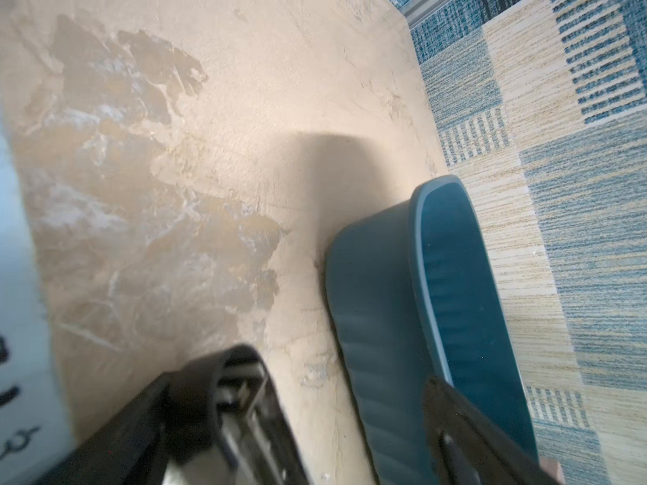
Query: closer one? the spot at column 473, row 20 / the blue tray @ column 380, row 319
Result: the blue tray @ column 380, row 319
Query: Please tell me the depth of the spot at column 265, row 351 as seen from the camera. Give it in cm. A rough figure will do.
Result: 13 cm
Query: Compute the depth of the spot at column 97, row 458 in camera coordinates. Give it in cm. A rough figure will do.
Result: 6 cm
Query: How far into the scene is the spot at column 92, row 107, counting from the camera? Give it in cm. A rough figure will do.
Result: 9 cm
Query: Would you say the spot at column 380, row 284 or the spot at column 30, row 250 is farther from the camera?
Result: the spot at column 380, row 284
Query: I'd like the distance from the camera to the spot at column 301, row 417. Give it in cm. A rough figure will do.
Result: 14 cm
